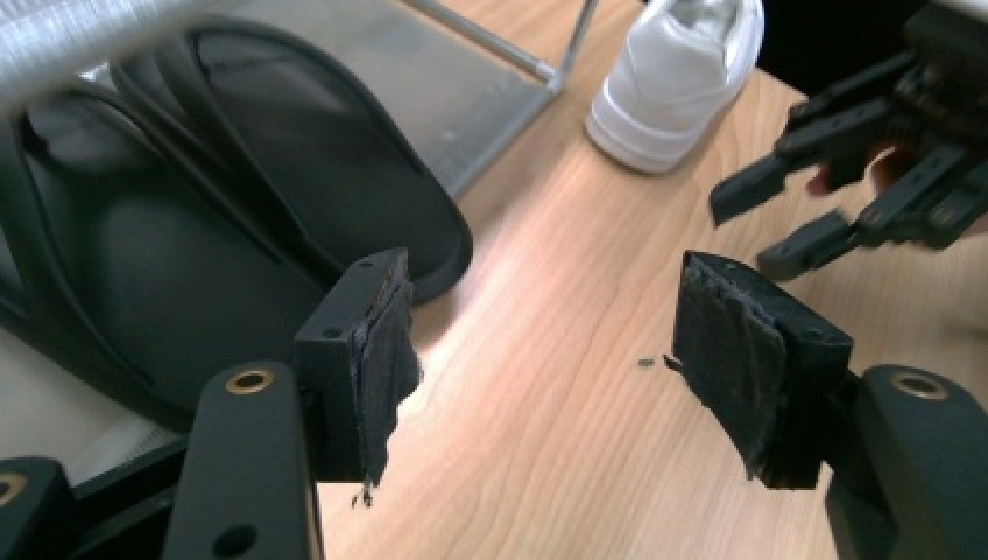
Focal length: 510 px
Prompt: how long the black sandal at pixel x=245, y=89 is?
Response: I'd say 0.208 meters.

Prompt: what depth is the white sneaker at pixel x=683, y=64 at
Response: Looks like 0.319 meters.

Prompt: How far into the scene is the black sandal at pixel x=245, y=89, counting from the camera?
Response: Estimated at 0.304 meters.

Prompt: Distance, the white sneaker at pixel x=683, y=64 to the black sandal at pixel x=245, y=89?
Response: ~0.271 meters

